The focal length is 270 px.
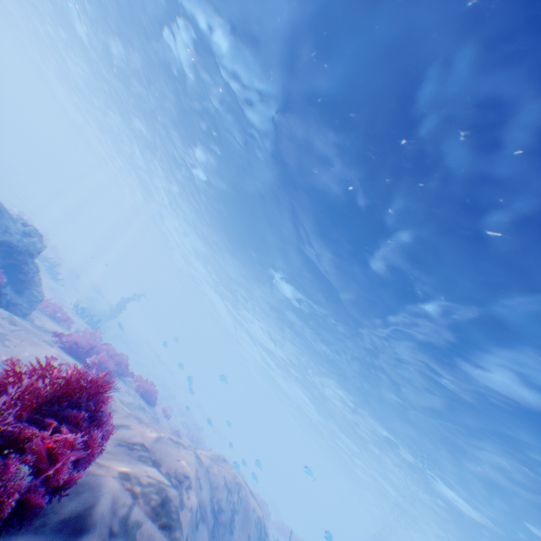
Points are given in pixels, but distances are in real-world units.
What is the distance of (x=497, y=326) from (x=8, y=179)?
47583 millimetres

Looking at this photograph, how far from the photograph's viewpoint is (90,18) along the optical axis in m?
19.8

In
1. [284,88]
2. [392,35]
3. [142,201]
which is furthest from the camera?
[142,201]

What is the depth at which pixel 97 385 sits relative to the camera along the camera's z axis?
7.39ft

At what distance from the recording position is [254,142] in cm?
1375

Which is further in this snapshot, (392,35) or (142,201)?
(142,201)

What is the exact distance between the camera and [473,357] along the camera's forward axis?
11.1 metres

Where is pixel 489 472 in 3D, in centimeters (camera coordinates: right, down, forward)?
(1214, 1120, 1502)

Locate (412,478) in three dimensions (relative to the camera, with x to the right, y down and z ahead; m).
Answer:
(13.00, 19.05, 24.83)

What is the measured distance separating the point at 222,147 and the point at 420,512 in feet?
133

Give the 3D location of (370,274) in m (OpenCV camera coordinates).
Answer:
(4.79, 0.18, 12.92)

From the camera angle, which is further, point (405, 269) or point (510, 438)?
point (510, 438)

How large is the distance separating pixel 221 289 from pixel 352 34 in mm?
34477

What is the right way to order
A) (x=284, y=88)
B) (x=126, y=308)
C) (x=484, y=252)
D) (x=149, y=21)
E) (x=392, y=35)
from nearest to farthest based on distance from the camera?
(x=392, y=35)
(x=484, y=252)
(x=284, y=88)
(x=149, y=21)
(x=126, y=308)

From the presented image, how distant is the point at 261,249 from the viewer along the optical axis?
2070 cm

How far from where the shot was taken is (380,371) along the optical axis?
17672 mm

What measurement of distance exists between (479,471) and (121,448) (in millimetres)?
20543

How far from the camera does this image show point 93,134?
44.3m

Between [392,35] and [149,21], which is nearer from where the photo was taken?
[392,35]

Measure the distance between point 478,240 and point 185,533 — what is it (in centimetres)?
998

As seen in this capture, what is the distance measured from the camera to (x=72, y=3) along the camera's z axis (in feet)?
68.0

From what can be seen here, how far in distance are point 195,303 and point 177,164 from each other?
53.2 metres

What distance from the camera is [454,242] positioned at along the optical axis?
29.2 ft
